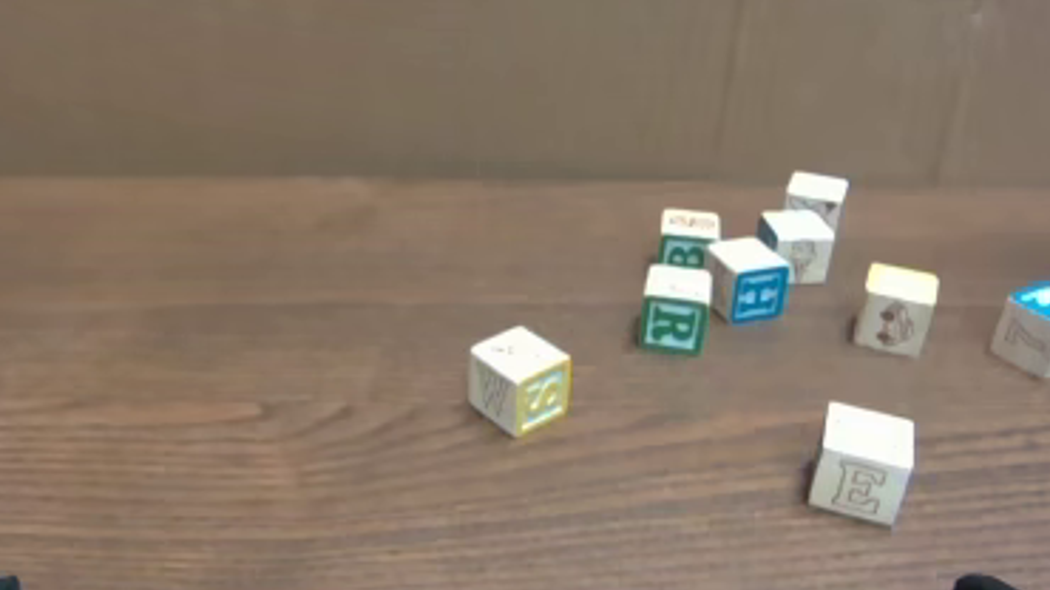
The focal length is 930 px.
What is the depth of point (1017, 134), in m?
0.601
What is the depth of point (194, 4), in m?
0.605
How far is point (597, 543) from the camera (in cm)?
33.4
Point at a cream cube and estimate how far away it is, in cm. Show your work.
Pixel: (895, 321)
Edges: (886, 351), (906, 271)
Span in pixels = sqrt((906 - 886)**2 + (351 - 271)**2) = 82 px
Actual span ~ 3.9 cm
Depth = focal length * actual span / span in pixels = 930 * 3.9 / 82 = 44.2 cm
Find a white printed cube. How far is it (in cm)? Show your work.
Pixel: (869, 438)
Edges: (852, 513), (877, 412)
Span in pixels = sqrt((877 - 852)**2 + (513 - 412)**2) = 104 px
Actual span ~ 3.9 cm
Depth = focal length * actual span / span in pixels = 930 * 3.9 / 104 = 34.9 cm
